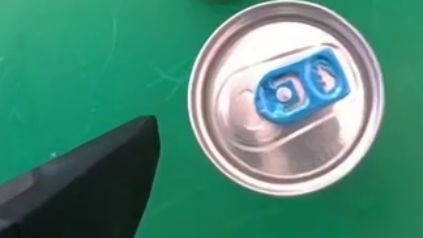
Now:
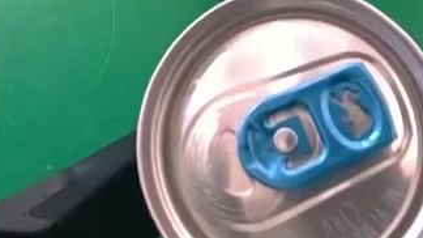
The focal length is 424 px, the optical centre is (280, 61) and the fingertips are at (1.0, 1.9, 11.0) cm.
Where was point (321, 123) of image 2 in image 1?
[305, 84]
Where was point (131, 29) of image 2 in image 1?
[130, 33]
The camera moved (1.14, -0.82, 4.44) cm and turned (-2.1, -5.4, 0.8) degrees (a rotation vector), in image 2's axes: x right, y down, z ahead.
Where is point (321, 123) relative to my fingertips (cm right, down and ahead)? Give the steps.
In image 1: (305, 84)
Lens distortion: small
With the camera's turn undone = (305, 84) rotated by (2.1, 5.4, -0.8) degrees = (346, 68)
Shift in y = 68 - 123 = -55 px
Pixels from centre = 68 - 61 = 7 px
Depth = (focal length · move down - pixels from centre · move ahead) / shift = (424 · (-0.82) - 7 · 4.44) / (-55) = (-347.68 - 31.08) / (-55) = -378.76 / (-55) = 6.9 cm
Right of the camera = (x - centre x) · depth / focal length = (321 - 280) · 6.9 / 424 = 0.7 cm
Down from the camera = (y - centre y) · depth / focal length = (123 - 61) · 6.9 / 424 = 1.0 cm
From the fingertips = (right, down, depth) - fingertips = (0.7, 1.0, 6.9) - (1.0, 1.9, 11.0) = (-0.3, -0.9, -4.1) cm
Between the fingers? no
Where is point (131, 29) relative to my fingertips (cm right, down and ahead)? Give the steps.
In image 1: (130, 33)
Lens distortion: small
With the camera's turn undone = (130, 33) rotated by (2.1, 5.4, -0.8) degrees = (173, 20)
Shift in x = 173 - 131 = 42 px
Pixels from centre = 173 - 280 = -107 px
Depth = (focal length · move right - pixels from centre · move ahead) / shift = (424 · 1.14 - (-107) · 4.44) / 42 = (483.36 - (-475.08)) / 42 = 958.44 / 42 = 22.8 cm
Right of the camera = (x - centre x) · depth / focal length = (131 - 280) · 22.8 / 424 = -8.0 cm
Down from the camera = (y - centre y) · depth / focal length = (29 - 61) · 22.8 / 424 = -1.7 cm
From the fingertips = (right, down, depth) - fingertips = (-8.0, -1.7, 22.8) - (1.0, 1.9, 11.0) = (-9.0, -3.6, 11.8) cm
Between the fingers? no
